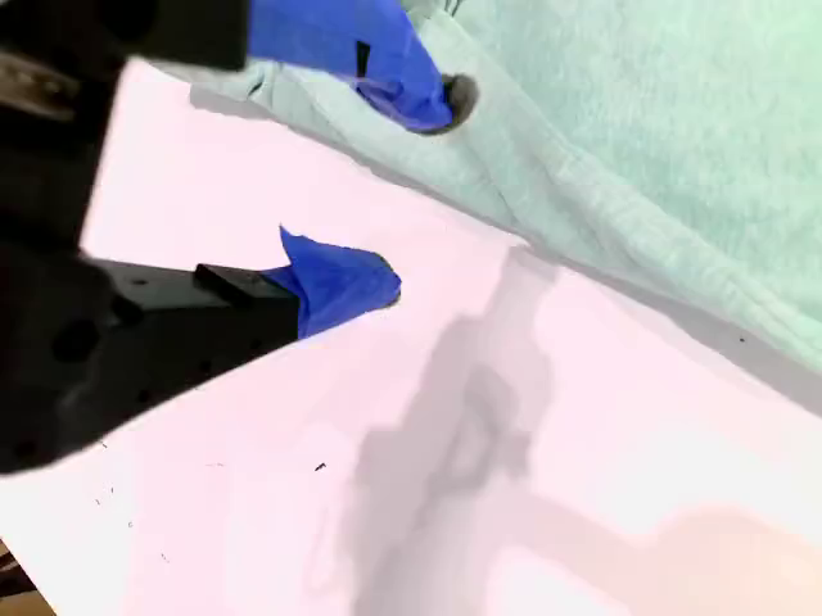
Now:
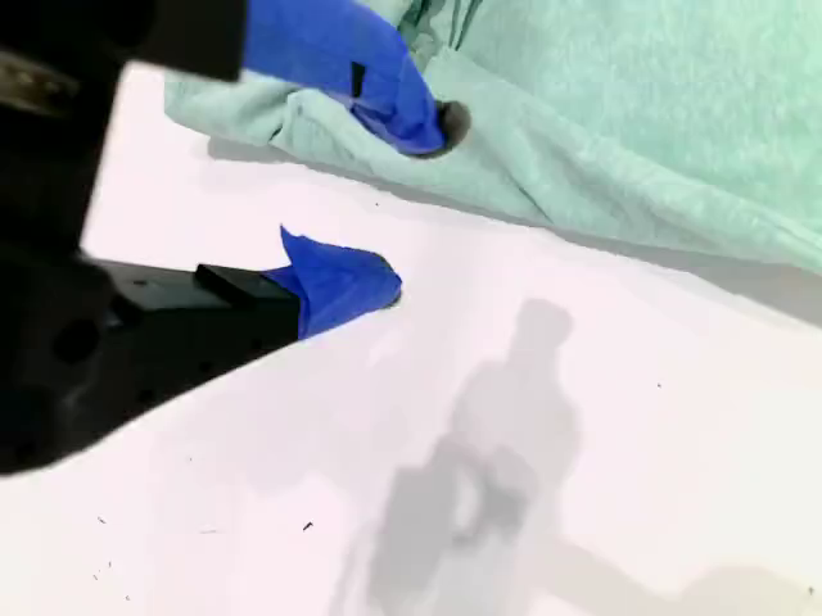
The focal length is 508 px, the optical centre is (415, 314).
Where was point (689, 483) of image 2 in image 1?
[788, 470]
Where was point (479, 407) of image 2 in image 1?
[533, 363]
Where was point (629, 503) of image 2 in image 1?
[708, 486]
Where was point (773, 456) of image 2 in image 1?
out of view
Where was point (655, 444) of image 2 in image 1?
[748, 421]
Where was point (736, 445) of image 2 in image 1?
out of view
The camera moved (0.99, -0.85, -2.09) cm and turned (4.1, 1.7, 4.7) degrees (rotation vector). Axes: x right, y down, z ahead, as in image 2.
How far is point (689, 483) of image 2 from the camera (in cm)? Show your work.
In image 1: (788, 470)
Lens distortion: small
Without the rotation = (788, 470) rotated by (-4.1, -1.7, -4.7) degrees = (786, 476)
Parallax in x = 786 - 689 = 97 px
Pixels from centre = 786 - 415 = 371 px
Depth = (focal length · move right - pixels from centre · move ahead) / parallax = (508 · 0.99 - 371 · (-2.09)) / 97 = (502.92 - (-775.39)) / 97 = 1278.31 / 97 = 13.2 cm
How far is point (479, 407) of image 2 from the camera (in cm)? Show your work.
In image 1: (533, 363)
Lens distortion: small
Without the rotation = (533, 363) rotated by (-4.1, -1.7, -4.7) degrees = (523, 390)
Parallax in x = 523 - 479 = 44 px
Pixels from centre = 523 - 415 = 108 px
Depth = (focal length · move right - pixels from centre · move ahead) / parallax = (508 · 0.99 - 108 · (-2.09)) / 44 = (502.92 - (-225.72)) / 44 = 728.64 / 44 = 16.6 cm
